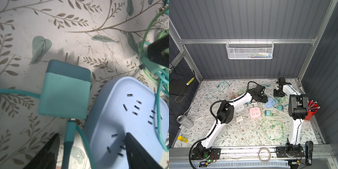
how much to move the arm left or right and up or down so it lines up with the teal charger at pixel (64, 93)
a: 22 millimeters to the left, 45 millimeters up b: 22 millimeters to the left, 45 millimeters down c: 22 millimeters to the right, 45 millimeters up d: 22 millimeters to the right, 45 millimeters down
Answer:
a: 22 millimeters to the left, 45 millimeters up
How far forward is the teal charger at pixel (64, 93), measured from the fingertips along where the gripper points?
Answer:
7 millimeters
